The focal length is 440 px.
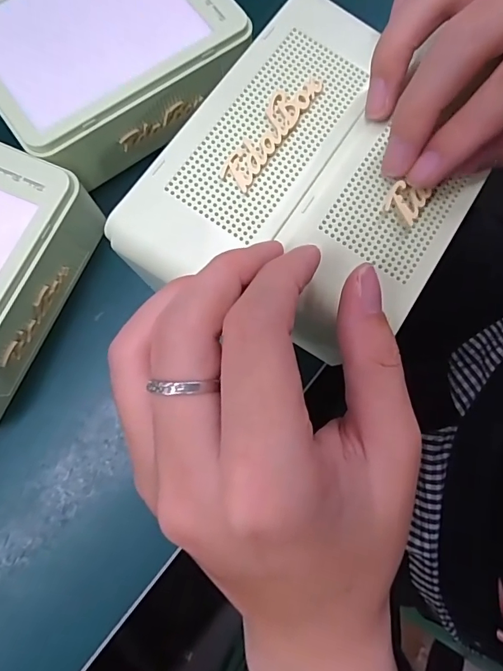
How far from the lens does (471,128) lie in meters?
0.130

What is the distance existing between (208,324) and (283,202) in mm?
65

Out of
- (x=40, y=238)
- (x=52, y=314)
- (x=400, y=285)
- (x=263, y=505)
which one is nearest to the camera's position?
(x=263, y=505)

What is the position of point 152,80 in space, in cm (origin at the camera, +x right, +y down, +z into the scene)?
(-5.2, -13.4, 21.7)

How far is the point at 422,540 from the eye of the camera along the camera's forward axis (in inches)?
13.80

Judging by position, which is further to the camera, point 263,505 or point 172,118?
point 172,118

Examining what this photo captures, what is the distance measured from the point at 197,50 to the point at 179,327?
181 mm

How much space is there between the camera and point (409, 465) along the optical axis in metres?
0.132

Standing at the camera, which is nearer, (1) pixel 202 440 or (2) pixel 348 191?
(1) pixel 202 440

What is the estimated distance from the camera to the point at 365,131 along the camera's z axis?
0.515 ft

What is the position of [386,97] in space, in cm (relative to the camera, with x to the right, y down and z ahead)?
(4.9, -8.6, 14.7)

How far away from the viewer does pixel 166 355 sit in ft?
0.373

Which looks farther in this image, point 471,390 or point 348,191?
point 471,390

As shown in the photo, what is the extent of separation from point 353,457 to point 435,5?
147 mm

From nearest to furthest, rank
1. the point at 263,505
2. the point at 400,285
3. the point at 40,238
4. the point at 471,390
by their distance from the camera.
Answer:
the point at 263,505, the point at 400,285, the point at 40,238, the point at 471,390

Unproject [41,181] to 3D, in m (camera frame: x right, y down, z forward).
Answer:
(-0.102, -0.076, 0.211)

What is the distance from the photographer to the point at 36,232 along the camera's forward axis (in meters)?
0.209

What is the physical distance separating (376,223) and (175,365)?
90 mm

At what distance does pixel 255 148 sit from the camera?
15.7 centimetres

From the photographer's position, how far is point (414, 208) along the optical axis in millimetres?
149

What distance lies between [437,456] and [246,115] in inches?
11.37

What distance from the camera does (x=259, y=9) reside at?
0.286 metres
